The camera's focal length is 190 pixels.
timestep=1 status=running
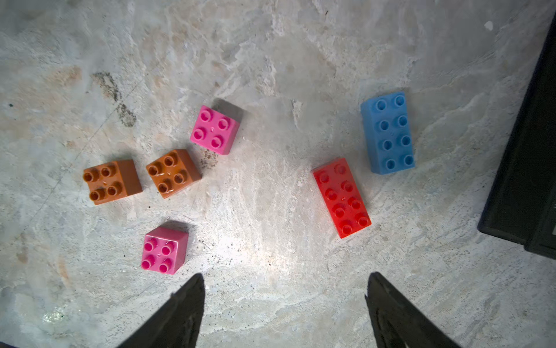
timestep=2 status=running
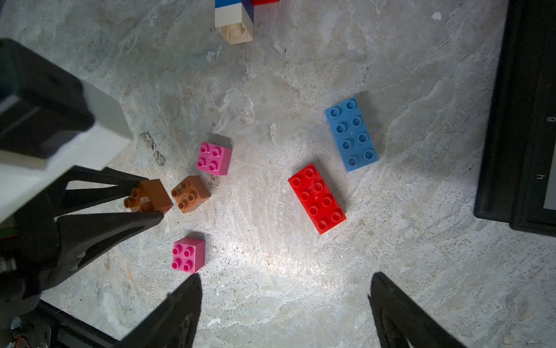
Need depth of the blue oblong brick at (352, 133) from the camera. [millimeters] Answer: 188
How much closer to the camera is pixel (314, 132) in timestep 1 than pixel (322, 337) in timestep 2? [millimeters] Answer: 34
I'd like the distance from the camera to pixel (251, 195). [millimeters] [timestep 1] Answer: 194
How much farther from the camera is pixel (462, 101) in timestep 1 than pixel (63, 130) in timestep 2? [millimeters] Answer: 105
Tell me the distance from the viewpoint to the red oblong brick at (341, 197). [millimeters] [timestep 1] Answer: 176
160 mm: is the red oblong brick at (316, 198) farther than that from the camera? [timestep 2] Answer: yes
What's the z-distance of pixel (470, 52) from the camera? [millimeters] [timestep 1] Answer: 185
